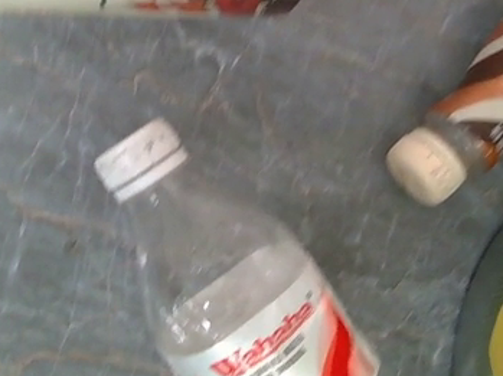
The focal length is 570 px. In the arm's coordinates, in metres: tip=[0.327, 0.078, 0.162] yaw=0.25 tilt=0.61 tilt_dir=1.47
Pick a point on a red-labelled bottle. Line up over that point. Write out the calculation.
Red-labelled bottle: pixel (257, 342)
Spot straight below the gripper: (140, 245)
Gap right in the image ≈ 0.036 m
Gap up in the image ≈ -0.030 m
Image right, in the arm's axes = (cos(yaw), sin(yaw)) = (cos(0.25), sin(0.25)) = (0.969, 0.247)
Image up, in the arm's axes = (-sin(yaw), cos(yaw)) = (-0.247, 0.969)
Move = gap right × image right + gap up × image up = 0.036 × (0.969, 0.247) + (-0.030) × (-0.247, 0.969) = (0.042, -0.020) m
New position = tip + move = (0.327, 0.078) + (0.042, -0.020) = (0.369, 0.058) m
Distance to move = √(0.042² + (-0.020)²) = 0.047 m
Lined up before moving (within 0.02 m)? 0.047 ≥ 0.02, so no
